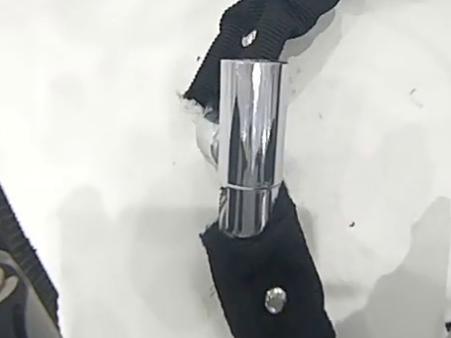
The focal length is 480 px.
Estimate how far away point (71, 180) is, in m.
0.168
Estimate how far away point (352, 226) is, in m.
0.157
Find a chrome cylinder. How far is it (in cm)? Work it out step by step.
Location: (248, 148)
Edges: (247, 236), (253, 59)
Apparent size = √((253 − 247)² + (236 − 59)²) = 177 px
Physical size ≈ 4.8 cm
Depth = focal length × physical size / apparent size = 480 × 4.8 / 177 = 13.0 cm
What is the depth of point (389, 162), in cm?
15.9
